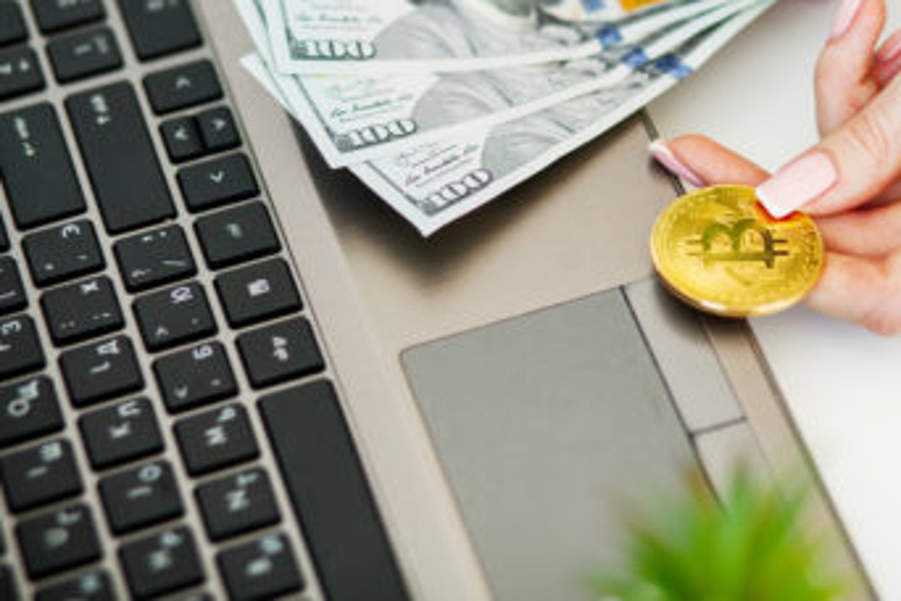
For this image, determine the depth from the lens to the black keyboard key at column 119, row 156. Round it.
around 47cm
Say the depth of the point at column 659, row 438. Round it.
around 44cm
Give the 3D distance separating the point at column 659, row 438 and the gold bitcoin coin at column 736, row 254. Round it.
around 5cm
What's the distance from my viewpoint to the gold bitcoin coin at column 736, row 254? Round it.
around 47cm
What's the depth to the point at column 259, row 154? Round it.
around 48cm
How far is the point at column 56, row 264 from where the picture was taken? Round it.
around 45cm
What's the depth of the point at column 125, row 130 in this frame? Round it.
around 47cm
